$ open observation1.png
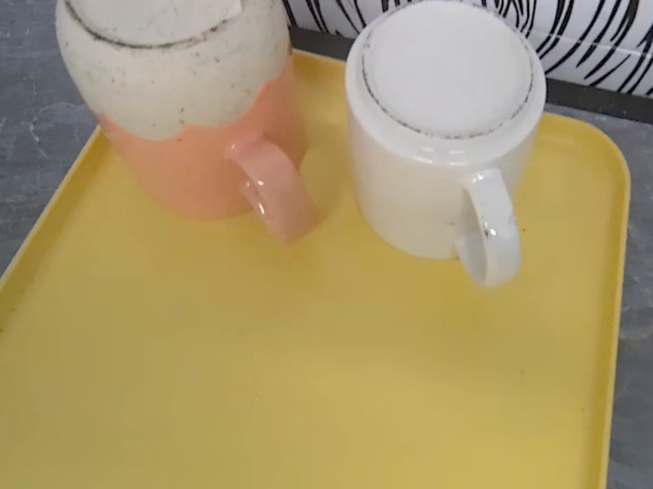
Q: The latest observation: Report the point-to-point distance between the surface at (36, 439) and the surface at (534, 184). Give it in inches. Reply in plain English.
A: The surface at (534, 184) lies at a distance from the surface at (36, 439) of about 9.8 inches.
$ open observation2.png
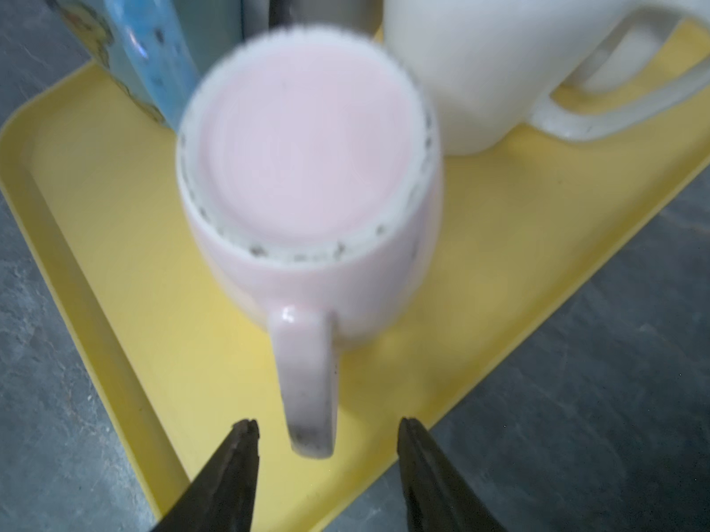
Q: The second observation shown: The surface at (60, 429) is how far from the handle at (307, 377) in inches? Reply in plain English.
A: The distance separating the handle at (307, 377) and the surface at (60, 429) is roughly 6.3 inches.
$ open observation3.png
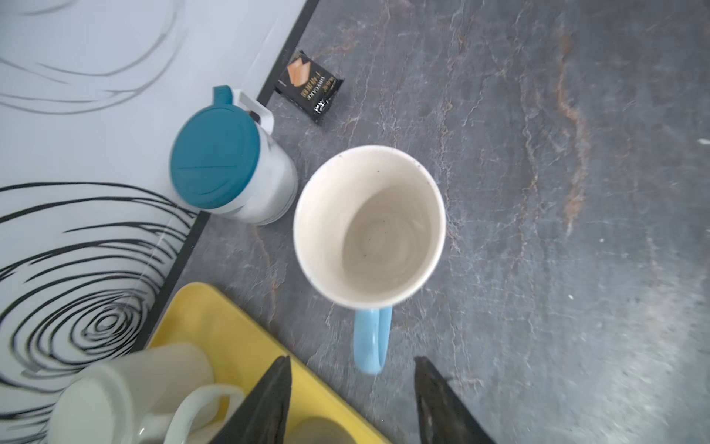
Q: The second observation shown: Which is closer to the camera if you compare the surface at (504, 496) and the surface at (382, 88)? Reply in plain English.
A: Of the surface at (504, 496) and the surface at (382, 88), the camera is closer to the surface at (382, 88).
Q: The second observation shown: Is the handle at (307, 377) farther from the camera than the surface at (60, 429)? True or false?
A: false
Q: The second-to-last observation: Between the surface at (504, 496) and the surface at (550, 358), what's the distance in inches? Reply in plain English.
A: The actual distance between the surface at (504, 496) and the surface at (550, 358) is close to 2.5 inches.
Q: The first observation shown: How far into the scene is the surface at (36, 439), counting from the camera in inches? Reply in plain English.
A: The z-distance from the camera to the surface at (36, 439) is 10.2 inches.
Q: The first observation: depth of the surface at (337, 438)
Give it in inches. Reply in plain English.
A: The z-distance from the camera to the surface at (337, 438) is 9.6 inches.
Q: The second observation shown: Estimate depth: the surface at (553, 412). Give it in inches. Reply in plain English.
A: In camera coordinates, the surface at (553, 412) has a depth of 5.9 inches.
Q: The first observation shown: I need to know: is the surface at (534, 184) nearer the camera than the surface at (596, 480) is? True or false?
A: false
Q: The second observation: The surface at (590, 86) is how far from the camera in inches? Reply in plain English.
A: From the lens, the surface at (590, 86) is about 6.2 inches away.
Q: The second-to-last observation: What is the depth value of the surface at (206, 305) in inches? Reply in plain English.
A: The surface at (206, 305) sits 5.9 inches from the camera.
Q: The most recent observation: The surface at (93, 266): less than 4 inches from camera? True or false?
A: false
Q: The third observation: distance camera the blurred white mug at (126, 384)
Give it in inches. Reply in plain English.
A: By my estimate, the blurred white mug at (126, 384) is 7.3 inches from the camera.
